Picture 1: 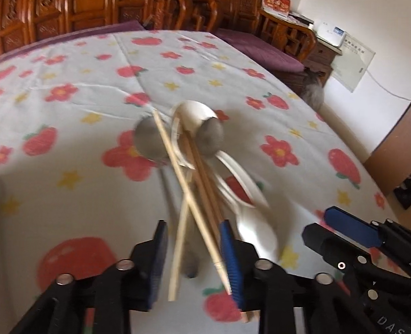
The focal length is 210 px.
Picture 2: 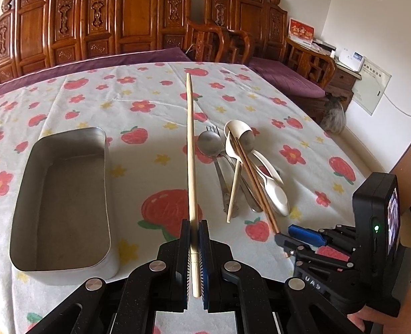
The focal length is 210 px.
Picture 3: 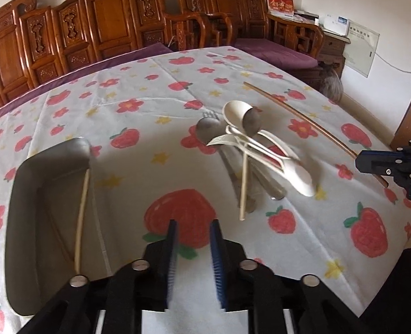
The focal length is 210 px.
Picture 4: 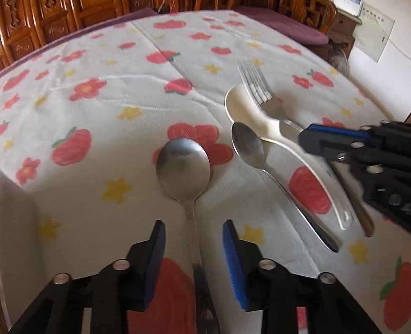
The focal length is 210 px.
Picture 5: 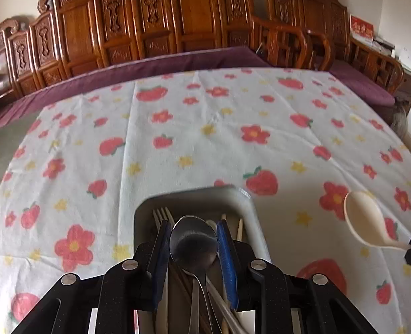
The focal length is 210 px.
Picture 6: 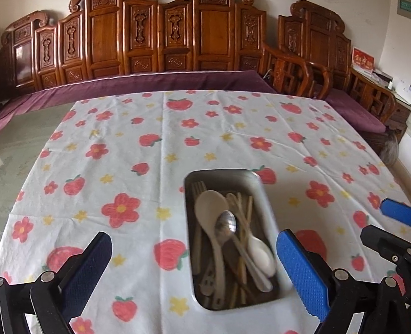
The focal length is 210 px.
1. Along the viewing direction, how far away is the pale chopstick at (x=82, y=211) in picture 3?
21.4 centimeters or so.
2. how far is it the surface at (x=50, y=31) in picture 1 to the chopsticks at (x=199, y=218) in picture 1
Best guess: 124.7 centimeters.
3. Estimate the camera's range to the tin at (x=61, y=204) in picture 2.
Roughly 22.9 centimeters.
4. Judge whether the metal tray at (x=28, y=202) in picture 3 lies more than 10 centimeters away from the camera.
Yes.
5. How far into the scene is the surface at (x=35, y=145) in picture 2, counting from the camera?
22.6 centimeters from the camera.
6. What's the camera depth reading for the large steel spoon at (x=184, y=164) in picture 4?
I'd say 16.5 centimeters.
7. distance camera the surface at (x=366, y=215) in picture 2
Looks like 11.3 centimeters.
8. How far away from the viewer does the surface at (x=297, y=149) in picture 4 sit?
About 16.6 centimeters.
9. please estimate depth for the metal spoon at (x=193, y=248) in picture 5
11.9 centimeters or so.
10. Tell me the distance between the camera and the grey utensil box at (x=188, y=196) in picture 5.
22.1 centimeters or so.
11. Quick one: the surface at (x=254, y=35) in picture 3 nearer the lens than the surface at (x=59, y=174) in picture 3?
No.
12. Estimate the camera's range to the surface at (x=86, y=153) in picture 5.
Depth: 34.1 centimeters.
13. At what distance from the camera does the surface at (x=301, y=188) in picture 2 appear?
Looks like 32.6 centimeters.
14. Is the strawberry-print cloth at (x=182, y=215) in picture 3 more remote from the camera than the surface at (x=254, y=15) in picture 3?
No.
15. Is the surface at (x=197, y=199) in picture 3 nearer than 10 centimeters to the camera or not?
No.
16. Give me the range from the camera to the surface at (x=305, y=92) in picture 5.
That's 48.6 centimeters.
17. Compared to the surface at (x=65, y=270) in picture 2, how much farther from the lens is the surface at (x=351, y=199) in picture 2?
19.9 centimeters, approximately.
